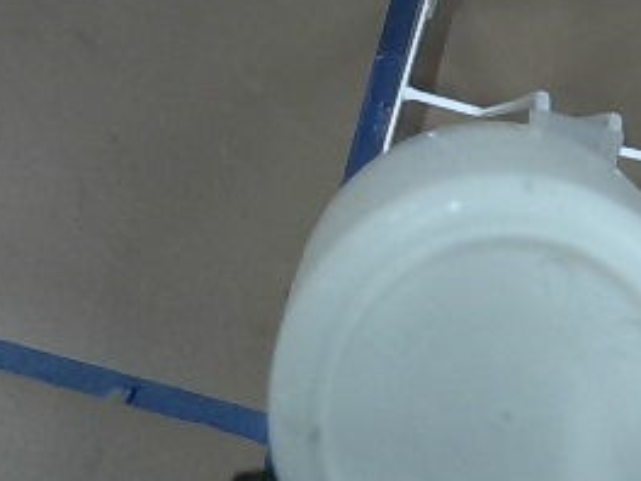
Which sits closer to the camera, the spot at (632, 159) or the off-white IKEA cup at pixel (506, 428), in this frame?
That would be the off-white IKEA cup at pixel (506, 428).
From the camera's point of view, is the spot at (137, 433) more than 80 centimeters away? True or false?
False.
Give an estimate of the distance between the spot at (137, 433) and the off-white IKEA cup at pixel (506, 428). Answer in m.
Best guess: 0.284 meters.
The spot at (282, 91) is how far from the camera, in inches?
Somewhere near 15.9 inches.
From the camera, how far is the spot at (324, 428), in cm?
Around 14.6 centimeters.
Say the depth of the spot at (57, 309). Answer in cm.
Estimated at 41.1 centimeters.
